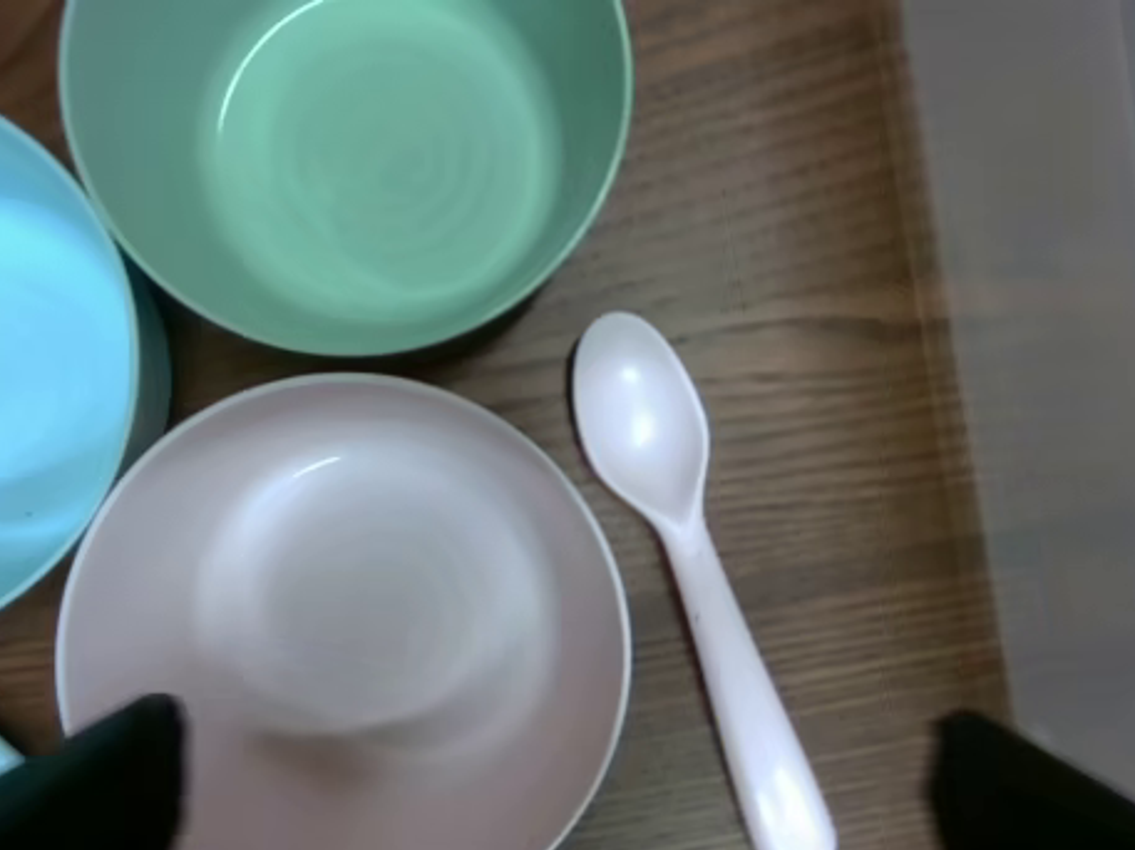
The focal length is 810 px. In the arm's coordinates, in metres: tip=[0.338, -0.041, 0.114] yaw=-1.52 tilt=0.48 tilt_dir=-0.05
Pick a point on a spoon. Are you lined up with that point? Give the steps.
Spoon: pixel (637, 398)
Going straight down, the gripper lands at: (535, 585)
Error right in the image ~ 0.026 m
Error up in the image ~ 0.050 m
Image right, in the arm's axes = (cos(yaw), sin(yaw)) = (cos(-1.52), sin(-1.52)) = (0.051, -0.999)
Image up, in the arm's axes = (-sin(yaw), cos(yaw)) = (0.999, 0.051)
Move = error right * image right + error up * image up = 0.026 * (0.051, -0.999) + 0.050 * (0.999, 0.051) = (0.051, -0.023) m
Goal = tip + move = (0.338, -0.041) + (0.051, -0.023) = (0.389, -0.064) m
Distance to move = sqrt(0.051**2 + (-0.023)**2) = 0.056 m
Lined up (within 0.02 m)? 0.056 >= 0.02, so no
